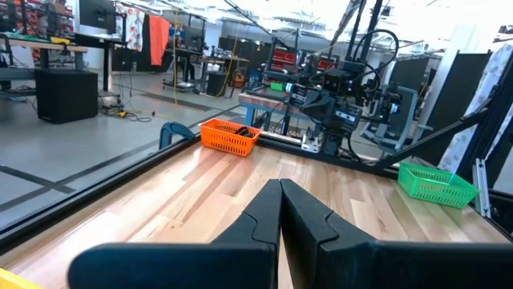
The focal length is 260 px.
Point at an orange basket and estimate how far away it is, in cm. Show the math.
Location: (220, 139)
Opposite edges: (201, 130), (254, 143)
Apparent size = sqrt((254 - 201)**2 + (143 - 130)**2) = 55 px
Physical size ~ 14.4 cm
Depth = focal length * physical size / apparent size = 260 * 14.4 / 55 = 68.1 cm
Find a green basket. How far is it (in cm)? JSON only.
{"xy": [435, 185], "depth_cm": 60.8}
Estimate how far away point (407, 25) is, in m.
4.151
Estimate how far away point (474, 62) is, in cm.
306.0
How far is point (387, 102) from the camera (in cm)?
169.6
